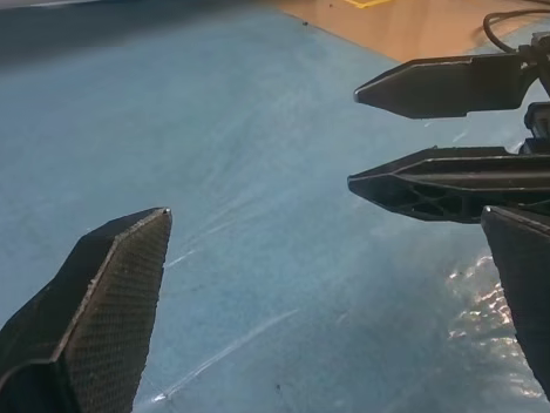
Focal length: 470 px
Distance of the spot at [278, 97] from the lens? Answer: 0.362 m
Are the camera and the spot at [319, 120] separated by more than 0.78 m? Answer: no
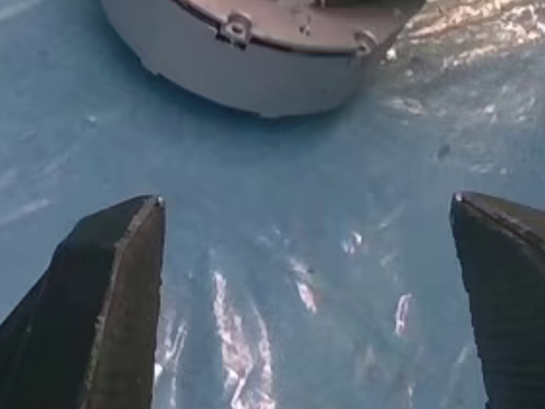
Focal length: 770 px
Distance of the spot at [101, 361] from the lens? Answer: 0.070 m
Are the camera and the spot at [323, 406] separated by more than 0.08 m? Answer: yes
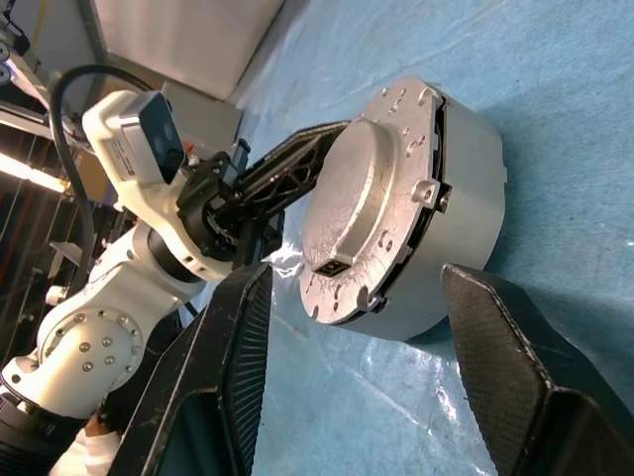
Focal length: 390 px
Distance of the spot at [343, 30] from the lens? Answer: 0.339 m
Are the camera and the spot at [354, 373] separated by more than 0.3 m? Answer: no
